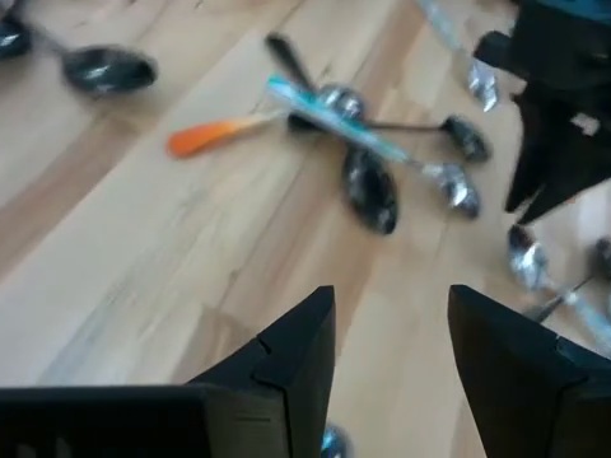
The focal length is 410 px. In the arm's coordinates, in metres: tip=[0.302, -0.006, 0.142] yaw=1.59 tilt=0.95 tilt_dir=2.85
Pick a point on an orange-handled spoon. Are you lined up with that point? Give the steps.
Orange-handled spoon: at (189, 141)
Where the gripper would land, going straight down: (271, 394)
Error right in the image: about -0.074 m
Error up in the image: about 0.153 m
Image right, in the arm's axes = (cos(yaw), sin(yaw)) = (cos(1.59), sin(1.59)) = (-0.019, 1.000)
Image up, in the arm's axes = (-sin(yaw), cos(yaw)) = (-1.000, -0.019)
Move = error right * image right + error up * image up = -0.074 * (-0.019, 1.000) + 0.153 * (-1.000, -0.019) = (-0.152, -0.077) m
Target = tip + move = (0.302, -0.006) + (-0.152, -0.077) = (0.150, -0.083) m
Length of the move = sqrt((-0.152)^2 + (-0.077)^2) = 0.170 m
Lined up (within 0.02 m)? 0.170 >= 0.02, so no
